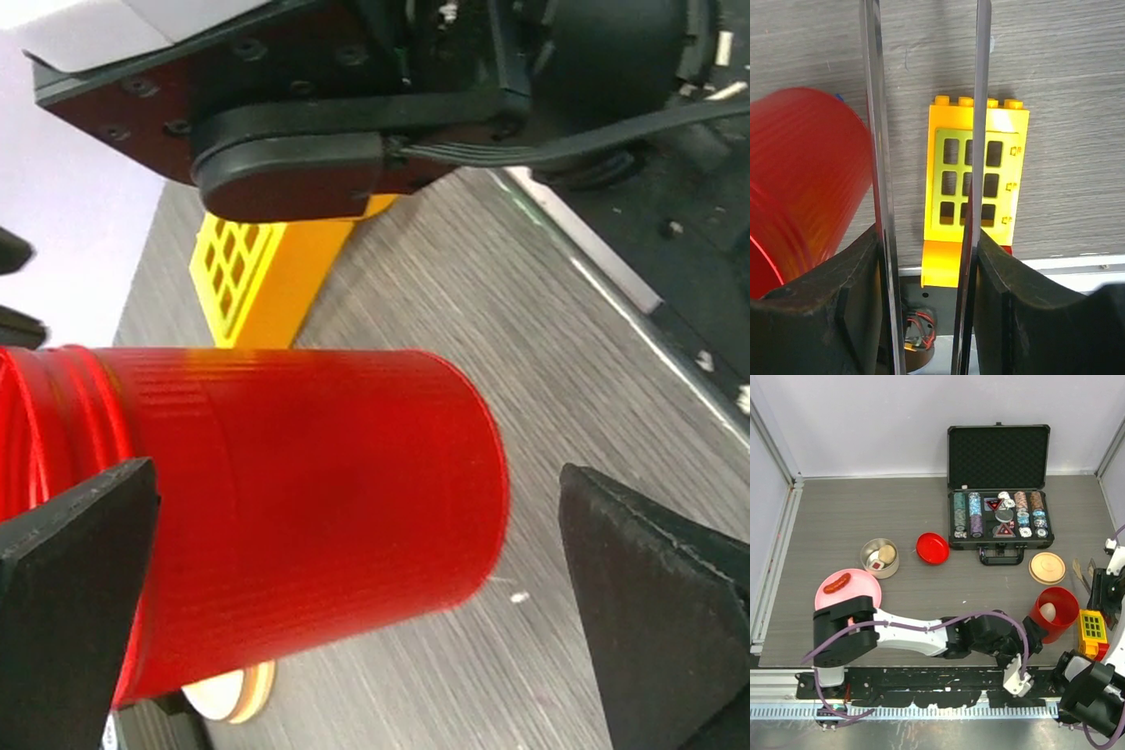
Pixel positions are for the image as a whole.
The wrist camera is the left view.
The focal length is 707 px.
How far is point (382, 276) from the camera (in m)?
0.30
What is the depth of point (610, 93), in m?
0.17
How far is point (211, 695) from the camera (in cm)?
40.2
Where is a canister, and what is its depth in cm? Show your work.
Pixel: (297, 491)
Endpoints: (237, 349), (237, 668)
Span in pixels = 668 − 349 = 319 px
Real span ≈ 9.4 cm
Depth = focal length × real span ÷ span in pixels = 707 × 9.4 ÷ 319 = 20.8 cm
